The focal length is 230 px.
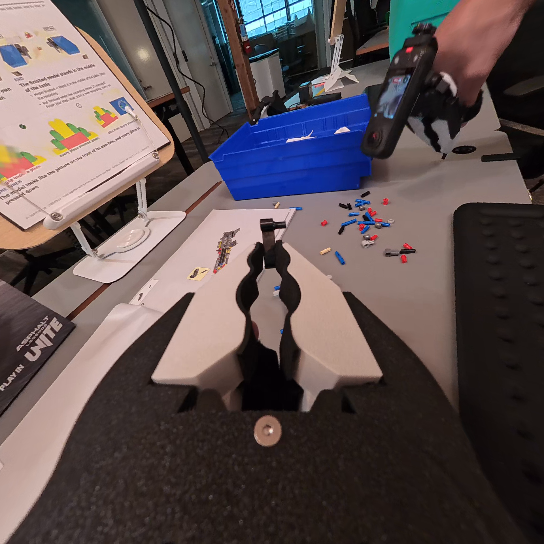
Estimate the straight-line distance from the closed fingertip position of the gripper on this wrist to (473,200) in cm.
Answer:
34.0

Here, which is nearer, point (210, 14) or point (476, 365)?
point (476, 365)

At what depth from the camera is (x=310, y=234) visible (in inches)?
14.26

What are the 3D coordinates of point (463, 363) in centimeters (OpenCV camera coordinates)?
(15.1, 7.3, 18.0)

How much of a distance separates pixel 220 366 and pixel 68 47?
0.57m

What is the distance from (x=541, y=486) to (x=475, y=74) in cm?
38.9

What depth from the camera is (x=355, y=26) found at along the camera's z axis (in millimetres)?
2723

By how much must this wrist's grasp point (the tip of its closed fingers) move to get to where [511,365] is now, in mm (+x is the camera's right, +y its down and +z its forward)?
(173, 82, 13)

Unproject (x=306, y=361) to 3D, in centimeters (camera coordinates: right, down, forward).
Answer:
(1.0, 2.7, 6.9)

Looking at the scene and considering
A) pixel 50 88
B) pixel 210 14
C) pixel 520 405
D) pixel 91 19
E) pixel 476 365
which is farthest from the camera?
pixel 210 14

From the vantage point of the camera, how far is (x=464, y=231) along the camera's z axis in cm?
26.5

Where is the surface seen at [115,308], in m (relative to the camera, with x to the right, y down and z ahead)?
(-0.228, 0.054, 0.332)

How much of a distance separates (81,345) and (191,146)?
464.8 centimetres

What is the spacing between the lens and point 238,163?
1.433ft

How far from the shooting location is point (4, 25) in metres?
0.31

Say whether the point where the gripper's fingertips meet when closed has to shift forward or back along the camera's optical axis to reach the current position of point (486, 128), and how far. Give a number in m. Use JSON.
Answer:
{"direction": "forward", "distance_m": 0.297}

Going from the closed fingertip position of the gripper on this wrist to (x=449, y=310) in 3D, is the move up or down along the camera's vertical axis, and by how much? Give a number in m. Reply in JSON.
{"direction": "down", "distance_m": 0.052}

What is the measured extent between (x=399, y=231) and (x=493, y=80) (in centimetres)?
109.2

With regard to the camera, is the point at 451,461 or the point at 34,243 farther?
the point at 34,243

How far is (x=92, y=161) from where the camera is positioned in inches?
14.21

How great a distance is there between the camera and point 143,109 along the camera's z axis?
1.406 feet

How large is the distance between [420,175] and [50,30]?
629mm

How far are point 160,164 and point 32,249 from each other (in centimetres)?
288.2

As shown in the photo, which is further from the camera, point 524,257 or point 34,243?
point 34,243

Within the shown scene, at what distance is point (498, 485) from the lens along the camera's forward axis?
0.424 feet

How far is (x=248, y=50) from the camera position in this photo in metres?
3.57

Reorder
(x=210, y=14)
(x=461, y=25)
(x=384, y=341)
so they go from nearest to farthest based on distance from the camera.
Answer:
(x=384, y=341) < (x=461, y=25) < (x=210, y=14)
